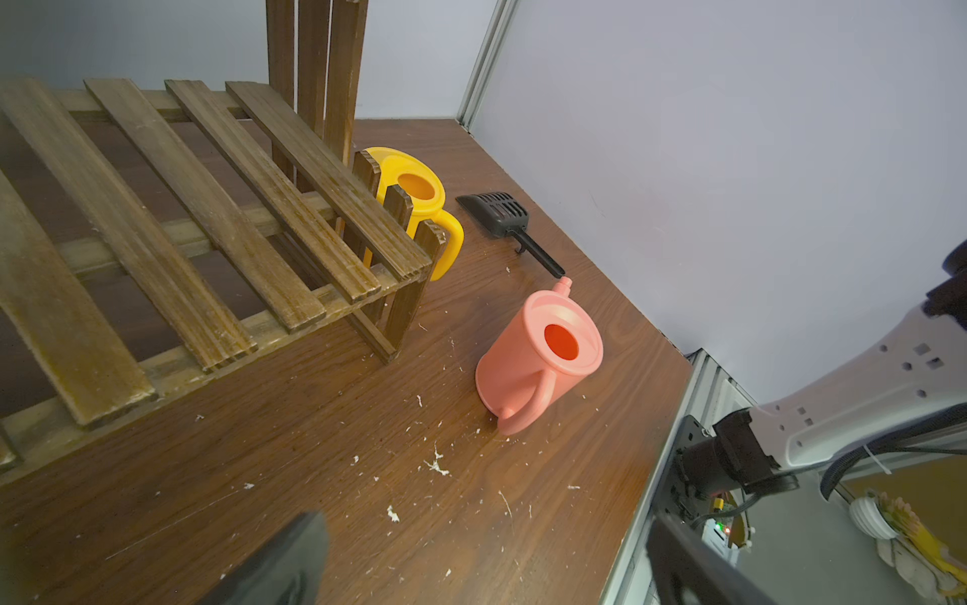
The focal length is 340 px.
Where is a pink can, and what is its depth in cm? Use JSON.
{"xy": [545, 351], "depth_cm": 31.9}
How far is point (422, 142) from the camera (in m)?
0.677
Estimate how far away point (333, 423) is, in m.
0.329
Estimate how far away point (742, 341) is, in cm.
64.2
